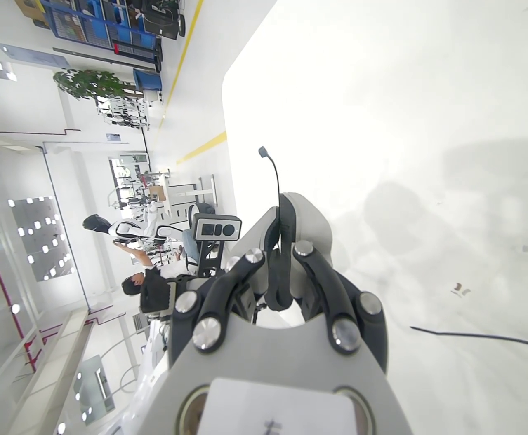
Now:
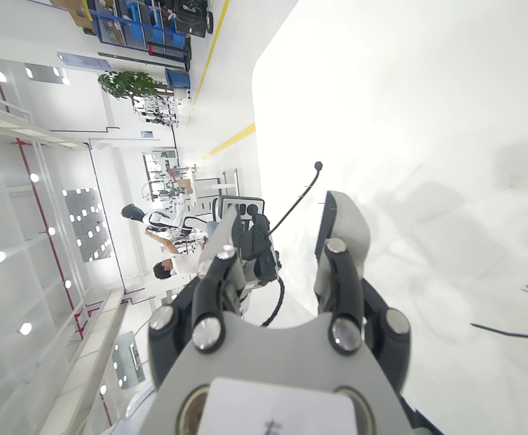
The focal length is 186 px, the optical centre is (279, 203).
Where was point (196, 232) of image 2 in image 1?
[171, 241]
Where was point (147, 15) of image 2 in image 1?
[111, 12]
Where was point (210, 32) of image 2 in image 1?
[182, 35]
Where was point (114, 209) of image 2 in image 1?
[75, 219]
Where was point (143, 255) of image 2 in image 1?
[111, 269]
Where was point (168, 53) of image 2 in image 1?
[137, 53]
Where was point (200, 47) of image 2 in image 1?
[172, 49]
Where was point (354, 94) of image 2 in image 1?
[313, 115]
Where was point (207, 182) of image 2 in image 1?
[182, 188]
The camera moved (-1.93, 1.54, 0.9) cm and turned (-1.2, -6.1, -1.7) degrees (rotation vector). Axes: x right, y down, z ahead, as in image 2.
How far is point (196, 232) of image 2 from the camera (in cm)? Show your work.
Same point in image 1: (171, 241)
Lens distortion: small
Corrected for the turn = (171, 241) rotated by (1.2, 6.1, 1.7) degrees = (195, 232)
Disparity in x = 195 - 196 = -1 px, too small to triangulate
Depth by eye ≈ 316.3 cm
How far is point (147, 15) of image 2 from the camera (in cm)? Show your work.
Same point in image 1: (111, 12)
Lens distortion: small
Corrected for the turn = (111, 12) rotated by (1.2, 6.1, 1.7) degrees = (146, 16)
Disparity in x = 146 - 147 = -1 px, too small to triangulate
Depth by eye ≈ 338.5 cm
